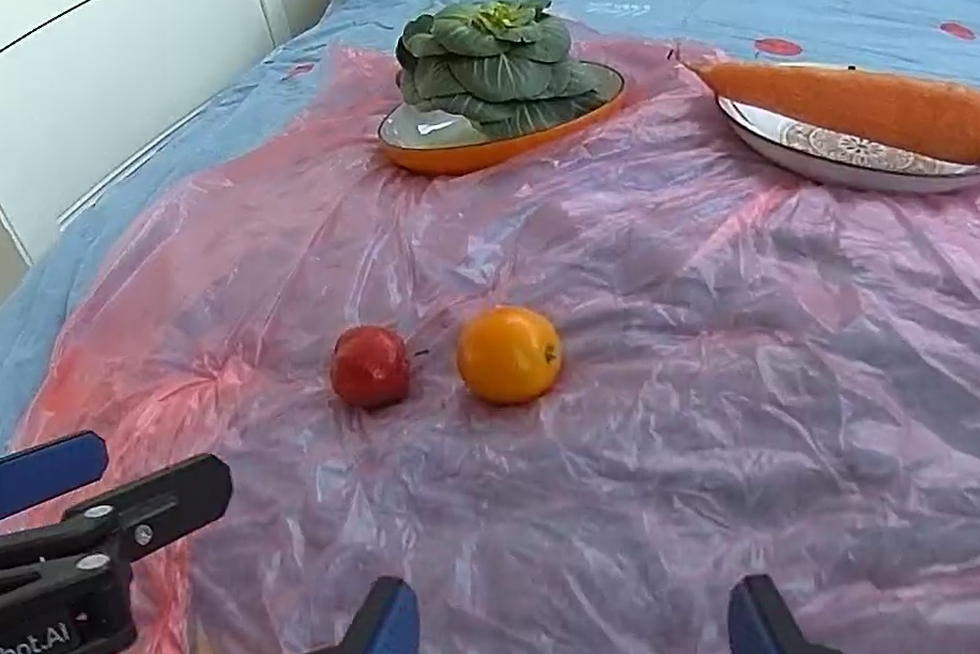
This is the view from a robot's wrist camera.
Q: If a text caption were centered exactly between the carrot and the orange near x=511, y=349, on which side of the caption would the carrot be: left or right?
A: Right
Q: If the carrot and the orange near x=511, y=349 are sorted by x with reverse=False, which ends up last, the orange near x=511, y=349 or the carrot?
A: The carrot
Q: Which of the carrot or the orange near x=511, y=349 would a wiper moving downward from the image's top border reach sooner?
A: The carrot
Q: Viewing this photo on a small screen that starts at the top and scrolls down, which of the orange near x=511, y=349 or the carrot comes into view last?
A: The orange
